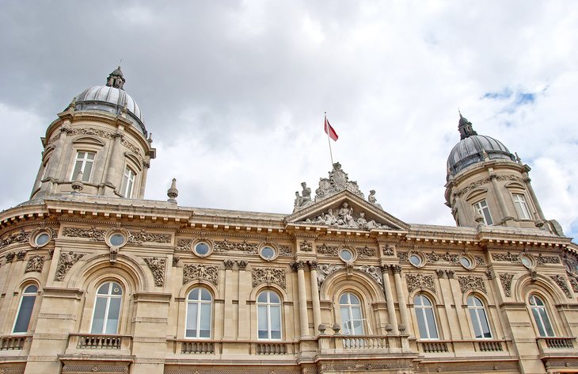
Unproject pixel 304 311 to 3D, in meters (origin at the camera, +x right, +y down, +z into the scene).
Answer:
(0.78, 6.27, 22.42)

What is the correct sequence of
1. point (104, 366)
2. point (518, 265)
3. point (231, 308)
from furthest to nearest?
point (518, 265) → point (231, 308) → point (104, 366)

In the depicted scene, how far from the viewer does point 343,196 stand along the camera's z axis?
26359 mm

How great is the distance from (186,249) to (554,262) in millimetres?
22716

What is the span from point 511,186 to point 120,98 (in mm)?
29167

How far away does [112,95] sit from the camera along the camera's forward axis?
30.6 m

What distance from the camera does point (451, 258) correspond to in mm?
26922

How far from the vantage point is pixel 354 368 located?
815 inches

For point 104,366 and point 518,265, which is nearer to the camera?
point 104,366

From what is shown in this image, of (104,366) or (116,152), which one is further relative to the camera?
(116,152)

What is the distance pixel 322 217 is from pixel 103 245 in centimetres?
1171

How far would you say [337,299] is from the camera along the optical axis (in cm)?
2403

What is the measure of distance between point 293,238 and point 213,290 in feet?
17.1

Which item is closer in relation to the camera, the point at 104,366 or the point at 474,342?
the point at 104,366

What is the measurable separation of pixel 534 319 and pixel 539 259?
4.11 metres

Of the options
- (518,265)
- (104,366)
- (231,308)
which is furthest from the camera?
(518,265)

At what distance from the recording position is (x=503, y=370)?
23703 mm

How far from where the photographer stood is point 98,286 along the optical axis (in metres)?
21.4

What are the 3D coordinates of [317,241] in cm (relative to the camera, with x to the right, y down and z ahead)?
(162, 304, 2498)

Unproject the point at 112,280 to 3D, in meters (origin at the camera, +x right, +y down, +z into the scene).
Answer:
(-8.60, 4.56, 21.67)

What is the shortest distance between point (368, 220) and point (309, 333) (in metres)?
7.69

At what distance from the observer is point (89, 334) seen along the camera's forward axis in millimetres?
19438

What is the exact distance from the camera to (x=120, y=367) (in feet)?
62.2
